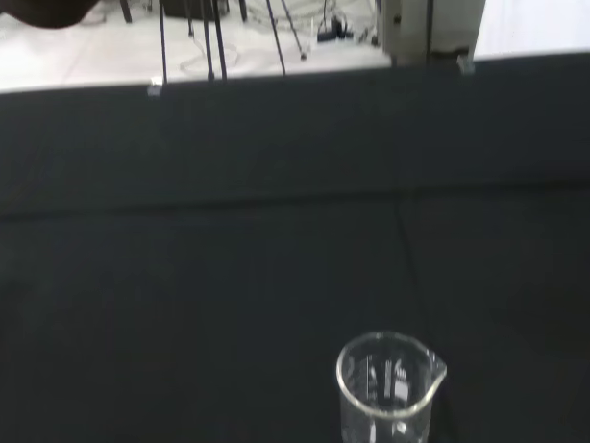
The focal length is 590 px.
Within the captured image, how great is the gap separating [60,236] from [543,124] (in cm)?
62.7

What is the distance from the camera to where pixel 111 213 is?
69.1 centimetres

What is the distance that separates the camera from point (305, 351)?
0.527 metres

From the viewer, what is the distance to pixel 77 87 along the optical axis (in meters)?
0.932

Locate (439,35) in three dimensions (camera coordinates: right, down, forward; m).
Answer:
(0.555, -0.718, 2.268)

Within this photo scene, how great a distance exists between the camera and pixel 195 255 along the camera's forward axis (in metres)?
0.630

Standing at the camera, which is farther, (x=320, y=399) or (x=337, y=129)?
(x=337, y=129)

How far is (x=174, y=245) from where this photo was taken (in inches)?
25.33

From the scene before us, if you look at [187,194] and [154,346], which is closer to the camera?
[154,346]

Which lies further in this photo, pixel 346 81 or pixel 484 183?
pixel 346 81

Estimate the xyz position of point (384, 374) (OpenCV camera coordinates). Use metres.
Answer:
(0.067, 0.113, 0.435)

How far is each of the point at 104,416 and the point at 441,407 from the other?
0.276 metres

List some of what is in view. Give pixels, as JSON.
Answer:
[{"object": "beaker", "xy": [389, 393]}]

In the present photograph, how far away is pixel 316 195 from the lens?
69.7 cm

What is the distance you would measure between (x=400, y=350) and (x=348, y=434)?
0.231 feet

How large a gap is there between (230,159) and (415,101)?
0.290 meters

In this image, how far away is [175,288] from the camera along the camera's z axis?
593 mm

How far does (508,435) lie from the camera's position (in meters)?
0.456
